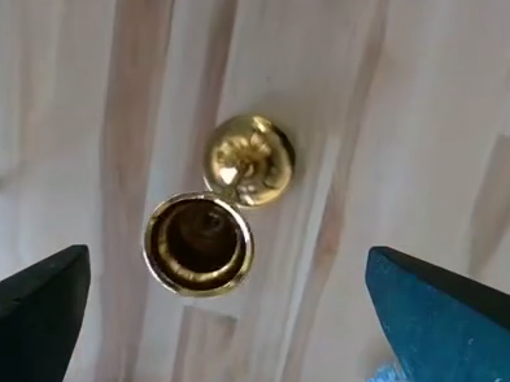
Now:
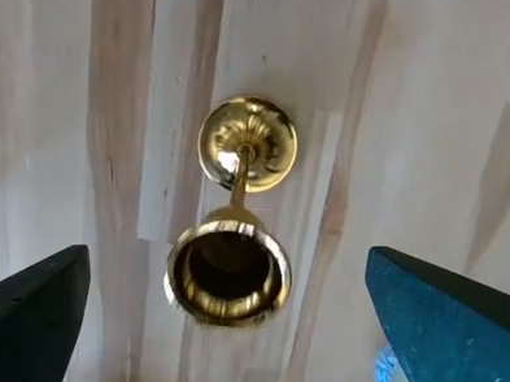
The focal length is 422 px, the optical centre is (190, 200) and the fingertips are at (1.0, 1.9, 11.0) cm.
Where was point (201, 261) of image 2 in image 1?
[181, 239]
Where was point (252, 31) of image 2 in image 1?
[258, 56]
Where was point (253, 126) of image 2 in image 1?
[255, 143]
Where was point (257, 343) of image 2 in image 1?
[250, 360]
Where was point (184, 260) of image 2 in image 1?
[161, 230]
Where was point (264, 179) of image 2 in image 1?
[262, 194]
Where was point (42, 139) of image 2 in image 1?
[57, 148]
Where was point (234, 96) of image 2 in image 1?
[238, 115]
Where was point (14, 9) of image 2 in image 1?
[44, 30]
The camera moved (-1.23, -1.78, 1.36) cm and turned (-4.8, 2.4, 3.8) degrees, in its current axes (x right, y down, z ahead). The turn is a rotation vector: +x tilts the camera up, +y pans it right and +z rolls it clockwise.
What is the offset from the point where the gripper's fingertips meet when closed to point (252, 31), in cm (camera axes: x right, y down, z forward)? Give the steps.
Same point in image 1: (258, 56)
Lens distortion: small
With the camera's turn undone = (258, 56) rotated by (4.8, -2.4, -3.8) degrees = (231, 12)
Disparity in x = 231 − 252 = -21 px
Pixels from centre = 231 − 190 = 41 px
Depth = (focal length × move right − pixels from centre × move ahead) / disparity = (422 × (-1.23) − 41 × 1.36) / (-21) = (-519.06 − 55.76) / (-21) = -574.82 / (-21) = 27.4 cm
Right of the camera = (x − centre x) × depth / focal length = (252 − 190) × 27.4 / 422 = 4.0 cm
Down from the camera = (y − centre y) × depth / focal length = (31 − 200) × 27.4 / 422 = -11.0 cm
From the fingertips = (right, down, depth) − fingertips = (4.0, -11.0, 27.4) − (1.0, 1.9, 11.0) = (3.0, -12.9, 16.4) cm
Between the fingers? no
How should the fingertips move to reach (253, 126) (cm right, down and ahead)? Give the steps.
Same point in image 1: (255, 143)
Lens distortion: small
With the camera's turn undone = (255, 143) rotated by (4.8, -2.4, -3.8) degrees = (233, 103)
Disparity in y = 103 − 126 = -23 px
Pixels from centre = 103 − 200 = -97 px
Depth = (focal length × move down − pixels from centre × move ahead) / disparity = (422 × (-1.78) − (-97) × 1.36) / (-23) = (-751.16 − (-131.92)) / (-23) = -619.24 / (-23) = 26.9 cm
Right of the camera = (x − centre x) × depth / focal length = (253 − 190) × 26.9 / 422 = 4.0 cm
Down from the camera = (y − centre y) × depth / focal length = (126 − 200) × 26.9 / 422 = -4.7 cm
From the fingertips = (right, down, depth) − fingertips = (4.0, -4.7, 26.9) − (1.0, 1.9, 11.0) = (3.0, -6.6, 15.9) cm
Between the fingers? no
